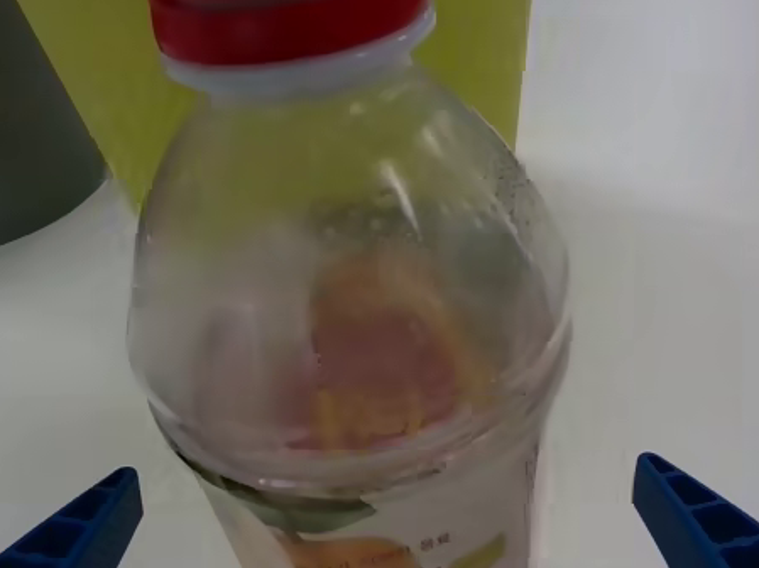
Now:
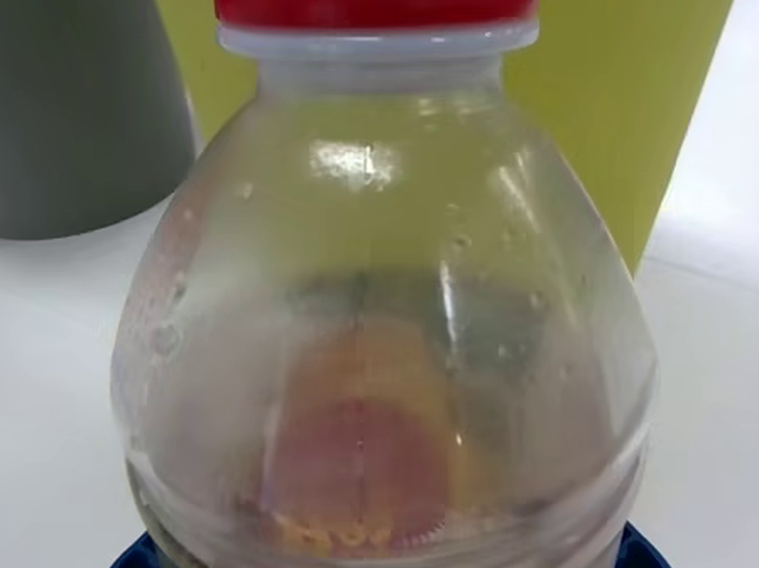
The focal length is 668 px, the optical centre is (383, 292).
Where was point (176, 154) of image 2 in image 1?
[89, 160]
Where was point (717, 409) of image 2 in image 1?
[597, 322]
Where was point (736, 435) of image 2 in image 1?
[613, 341]
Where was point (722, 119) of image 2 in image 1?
[603, 72]
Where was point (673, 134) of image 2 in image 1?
[504, 67]
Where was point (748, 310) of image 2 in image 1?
[624, 234]
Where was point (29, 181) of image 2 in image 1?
out of view
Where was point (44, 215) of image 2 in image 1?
out of view
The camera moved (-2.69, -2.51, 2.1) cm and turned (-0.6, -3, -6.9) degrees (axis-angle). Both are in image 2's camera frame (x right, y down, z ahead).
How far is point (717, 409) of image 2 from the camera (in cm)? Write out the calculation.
In image 1: (597, 322)
Lens distortion: small
Corrected for the turn = (597, 322) rotated by (0.6, 3, 6.9) degrees = (631, 344)
Disparity in x = 631 - 717 = -86 px
Pixels from centre = 631 - 383 = 248 px
Depth = (focal length × move right - pixels from centre × move ahead) / disparity = (668 × (-2.69) - 248 × 2.1) / (-86) = (-1796.92 - 520.8) / (-86) = -2317.72 / (-86) = 27.0 cm
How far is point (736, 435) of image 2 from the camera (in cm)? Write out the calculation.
In image 1: (613, 341)
Lens distortion: small
Corrected for the turn = (613, 341) rotated by (0.6, 3, 6.9) degrees = (645, 365)
Disparity in x = 645 - 736 = -91 px
Pixels from centre = 645 - 383 = 262 px
Depth = (focal length × move right - pixels from centre × move ahead) / disparity = (668 × (-2.69) - 262 × 2.1) / (-91) = (-1796.92 - 550.2) / (-91) = -2347.12 / (-91) = 25.8 cm
